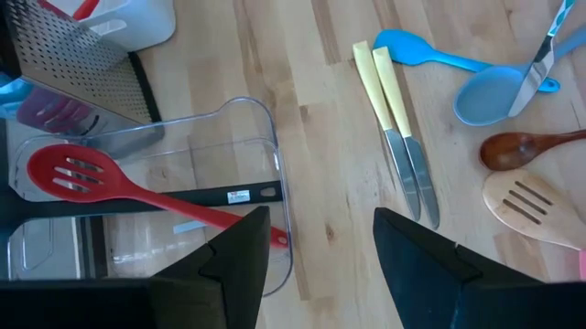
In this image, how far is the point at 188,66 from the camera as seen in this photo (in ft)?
1.260

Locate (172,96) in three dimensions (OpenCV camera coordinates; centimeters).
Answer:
(-15.9, -9.2, 38.1)

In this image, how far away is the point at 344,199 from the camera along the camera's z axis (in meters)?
0.340

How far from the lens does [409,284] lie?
0.080 metres

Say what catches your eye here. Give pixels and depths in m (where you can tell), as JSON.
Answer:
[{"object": "red slotted spoon", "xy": [102, 178], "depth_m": 0.301}, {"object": "clear tub", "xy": [276, 155]}]

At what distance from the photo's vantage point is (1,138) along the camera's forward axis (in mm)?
322

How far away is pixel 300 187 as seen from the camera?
1.141 feet

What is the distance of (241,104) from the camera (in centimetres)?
36.9

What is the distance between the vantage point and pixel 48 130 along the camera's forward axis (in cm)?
27.7

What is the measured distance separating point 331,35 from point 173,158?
251 millimetres

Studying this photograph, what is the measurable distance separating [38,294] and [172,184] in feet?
1.154

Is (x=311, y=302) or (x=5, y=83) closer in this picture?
(x=5, y=83)

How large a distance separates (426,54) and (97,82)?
0.356 meters

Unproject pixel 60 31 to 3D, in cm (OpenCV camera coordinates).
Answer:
(-21.5, -12.4, 26.8)

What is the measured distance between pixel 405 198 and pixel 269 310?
7.80 inches

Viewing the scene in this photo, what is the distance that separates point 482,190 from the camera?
0.324m

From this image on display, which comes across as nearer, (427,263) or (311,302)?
(427,263)
